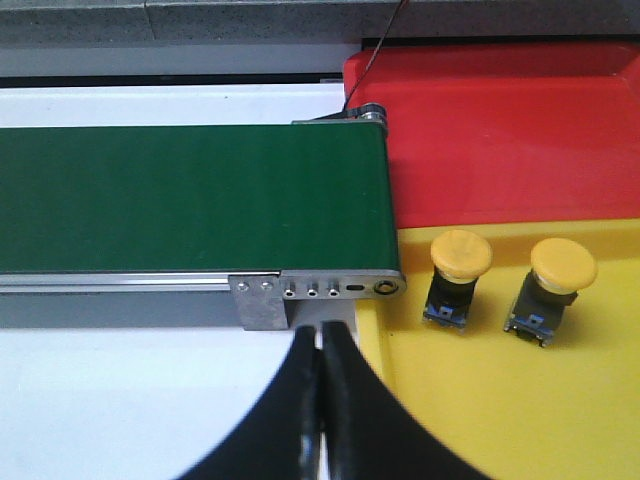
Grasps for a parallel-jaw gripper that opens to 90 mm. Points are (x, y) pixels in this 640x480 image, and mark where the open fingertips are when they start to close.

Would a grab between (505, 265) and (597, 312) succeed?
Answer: Yes

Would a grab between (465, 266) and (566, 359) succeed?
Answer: No

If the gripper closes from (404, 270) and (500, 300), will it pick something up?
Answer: Yes

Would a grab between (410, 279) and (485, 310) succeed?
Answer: Yes

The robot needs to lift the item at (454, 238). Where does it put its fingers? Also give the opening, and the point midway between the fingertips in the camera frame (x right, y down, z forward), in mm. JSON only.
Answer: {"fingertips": [[410, 264], [499, 291]], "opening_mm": 59, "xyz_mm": [92, 33, 332]}

